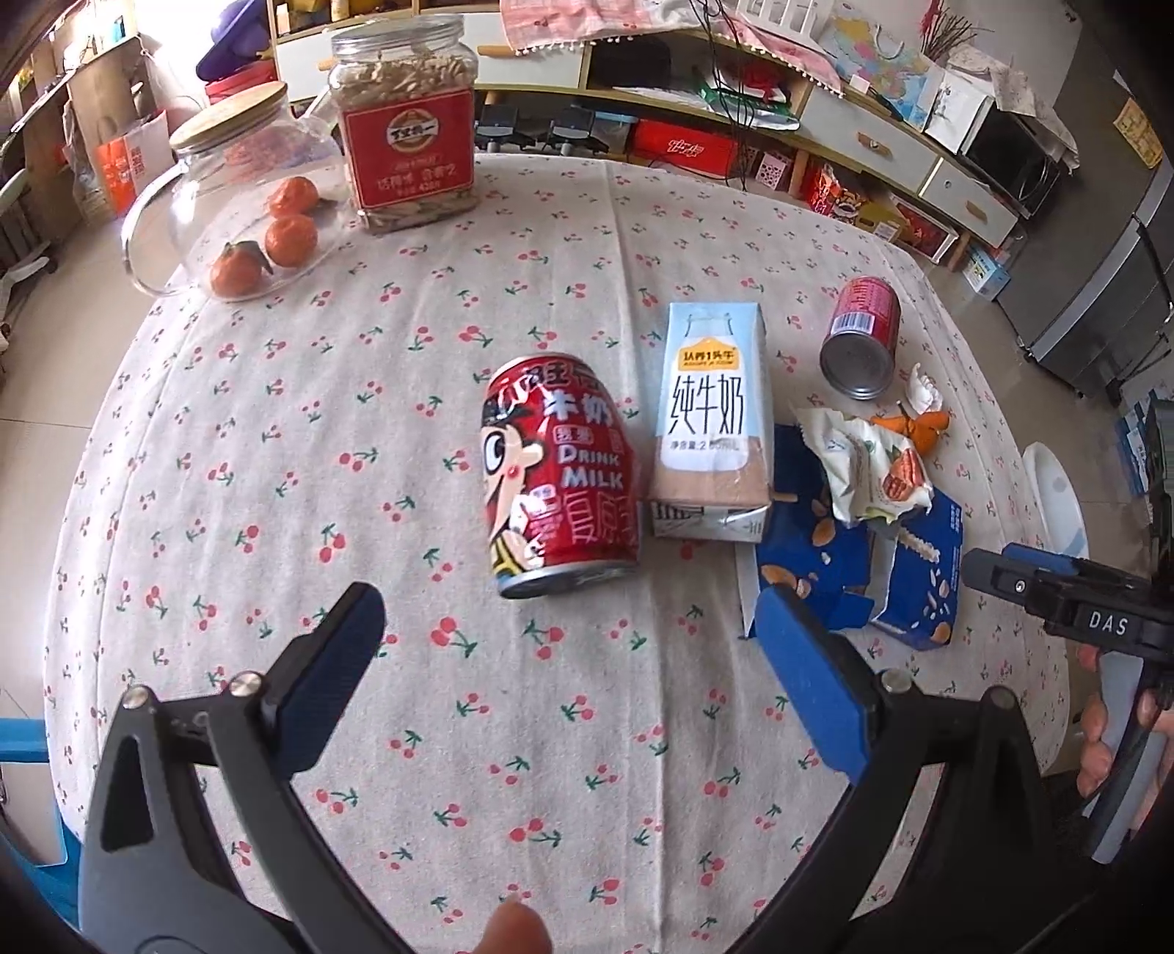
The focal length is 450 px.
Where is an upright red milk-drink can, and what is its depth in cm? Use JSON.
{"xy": [562, 470], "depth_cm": 14.6}
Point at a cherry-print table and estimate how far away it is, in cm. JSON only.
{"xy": [294, 412], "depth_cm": 19.9}
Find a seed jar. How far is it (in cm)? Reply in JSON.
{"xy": [404, 125], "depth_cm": 20.4}
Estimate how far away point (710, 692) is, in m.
0.164
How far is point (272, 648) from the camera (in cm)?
14.8
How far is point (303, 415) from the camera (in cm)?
19.9
